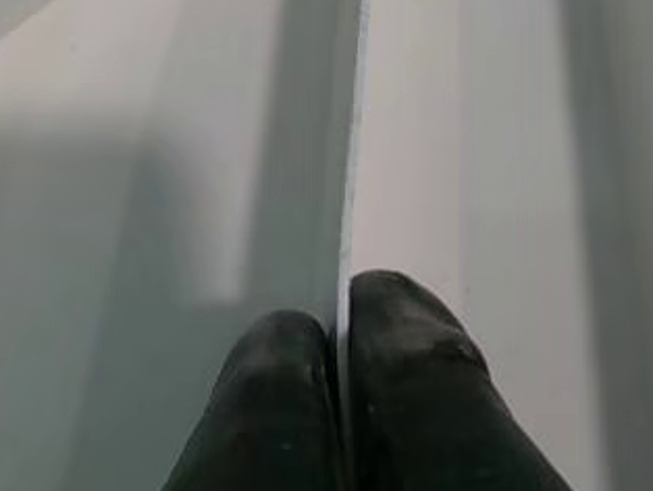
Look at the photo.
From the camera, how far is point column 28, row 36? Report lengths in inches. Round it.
That's 6 inches.
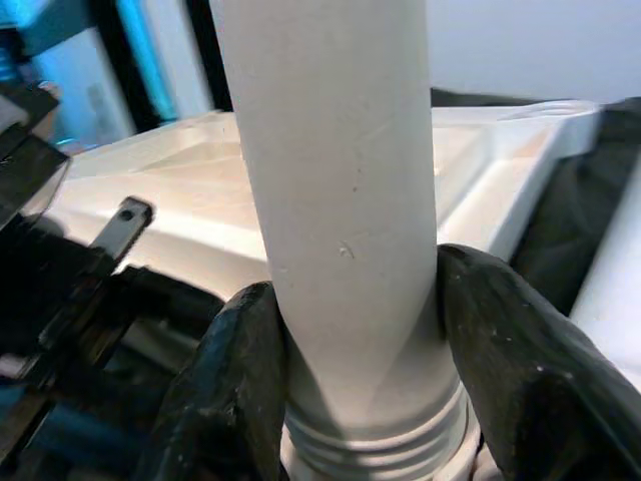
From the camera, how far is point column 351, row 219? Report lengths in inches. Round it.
That's 3 inches.
